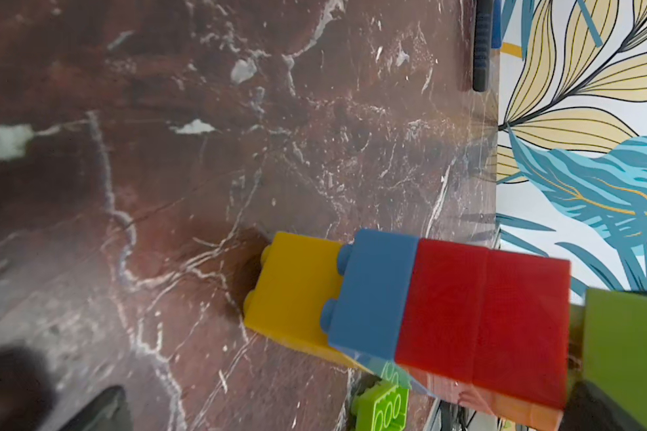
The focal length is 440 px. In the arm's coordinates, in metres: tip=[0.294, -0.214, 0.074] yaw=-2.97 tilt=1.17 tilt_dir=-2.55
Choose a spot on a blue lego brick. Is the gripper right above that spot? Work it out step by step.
Blue lego brick: at (359, 321)
Where the gripper would land: (153, 342)
Gap right in the image ≈ 0.020 m
Gap up in the image ≈ 0.007 m
Image right, in the arm's axes = (cos(yaw), sin(yaw)) = (cos(-2.97), sin(-2.97)) = (-0.985, -0.171)
Image up, in the arm's axes = (-sin(yaw), cos(yaw)) = (0.171, -0.985)
Move = gap right × image right + gap up × image up = 0.020 × (-0.985, -0.171) + 0.007 × (0.171, -0.985) = (-0.019, -0.010) m
Goal = tip + move = (0.294, -0.214) + (-0.019, -0.010) = (0.275, -0.224) m
Length of the move = √((-0.019)² + (-0.010)²) = 0.021 m
Lined up (within 0.02 m)? 0.021 ≥ 0.02, so no
